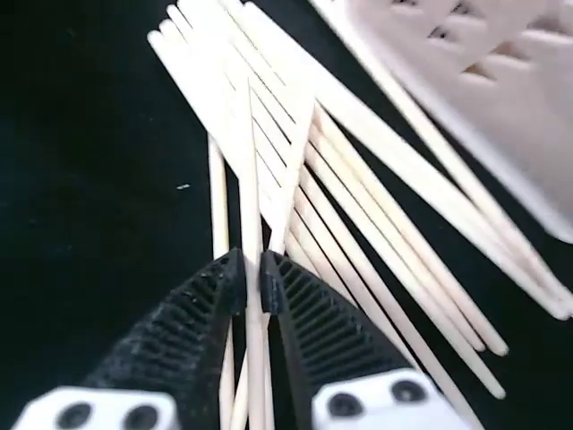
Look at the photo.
Estimate depth: the worktop at x=81, y=178.
The worktop at x=81, y=178 appears at a camera distance of 15.1 cm.
What's the camera's distance to the spot at pixel x=302, y=337?
The spot at pixel x=302, y=337 lies at roughly 9.6 cm from the camera.
Depth to the spot at pixel x=267, y=25, please.
Along the camera's viewing axis, the spot at pixel x=267, y=25 is 15.3 cm out.
Need depth of the spot at pixel x=165, y=368 from the camera.
Seen from the camera, the spot at pixel x=165, y=368 lies at a depth of 8.5 cm.
If I drew a straight line from the worktop at x=81, y=178 to the spot at pixel x=267, y=25, how long would it be?
distance from the worktop at x=81, y=178 to the spot at pixel x=267, y=25 is roughly 9.0 cm
